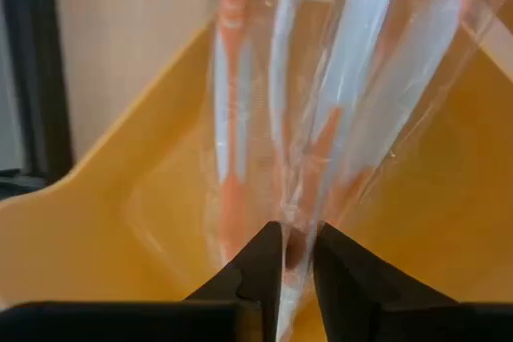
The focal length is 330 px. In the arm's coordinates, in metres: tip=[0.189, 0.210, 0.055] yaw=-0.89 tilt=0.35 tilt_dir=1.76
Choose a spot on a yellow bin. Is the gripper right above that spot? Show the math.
Yellow bin: pixel (474, 219)
Going straight down, the gripper lands at: (301, 235)
Gap right in the image ≈ 0.069 m
Gap up in the image ≈ -0.008 m (measured parallel to the ground, though from here the point appears above the landing spot)
Image right, in the arm's axes = (cos(yaw), sin(yaw)) = (cos(-0.89), sin(-0.89)) = (0.629, -0.777)
Image up, in the arm's axes = (-sin(yaw), cos(yaw)) = (0.777, 0.629)
Move = gap right × image right + gap up × image up = 0.069 × (0.629, -0.777) + (-0.008) × (0.777, 0.629) = (0.037, -0.059) m
Goal = tip + move = (0.189, 0.210) + (0.037, -0.059) = (0.226, 0.151) m
Distance to move = √(0.037² + (-0.059)²) = 0.070 m
Lined up (within 0.02 m)? 0.070 ≥ 0.02, so no
